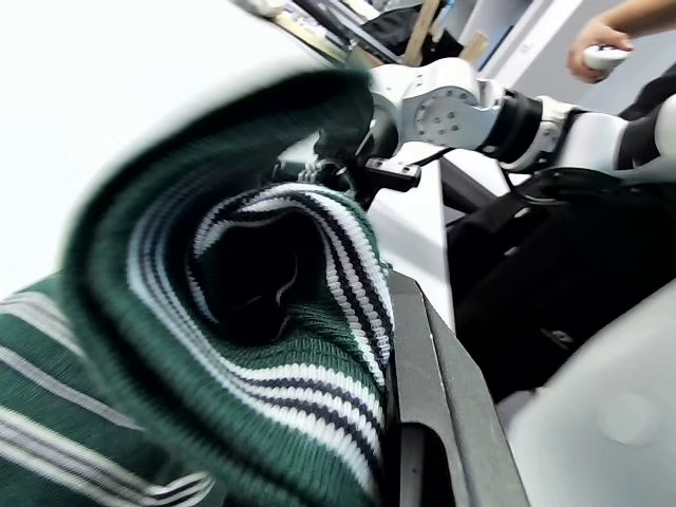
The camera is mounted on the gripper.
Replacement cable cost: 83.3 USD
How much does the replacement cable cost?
83.3 USD

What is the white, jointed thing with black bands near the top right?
It looks like a robot arm.

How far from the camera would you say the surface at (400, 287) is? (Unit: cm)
It's about 7.5 cm away.

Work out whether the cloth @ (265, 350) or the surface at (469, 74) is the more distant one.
Probably the surface at (469, 74).

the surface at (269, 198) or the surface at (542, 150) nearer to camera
The nearer one is the surface at (269, 198).

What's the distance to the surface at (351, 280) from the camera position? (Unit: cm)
It's roughly 6.3 cm from the lens.

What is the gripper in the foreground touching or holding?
It appears to be holding green knitted fabric with white and dark stripes.

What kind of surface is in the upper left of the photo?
It is a plain white surface that looks like a tabletop.

